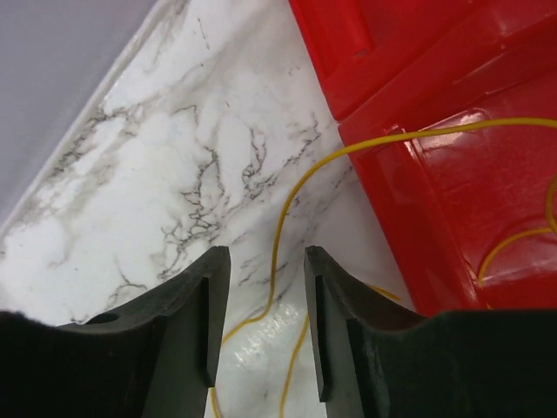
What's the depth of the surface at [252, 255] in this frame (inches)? 7.0
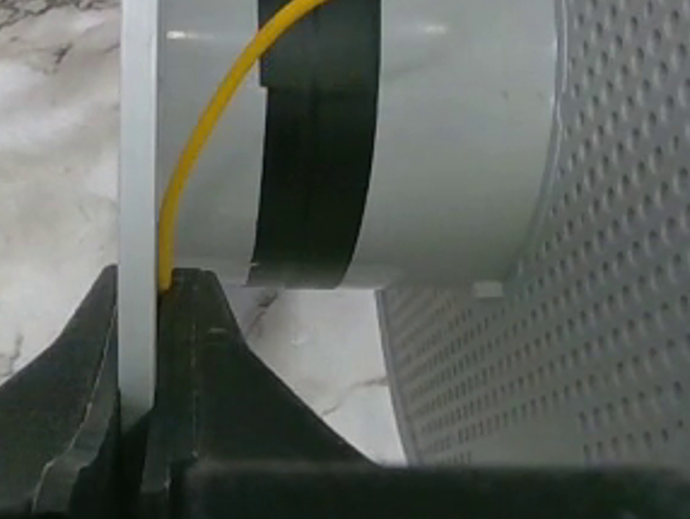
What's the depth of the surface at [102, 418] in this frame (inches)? 3.4
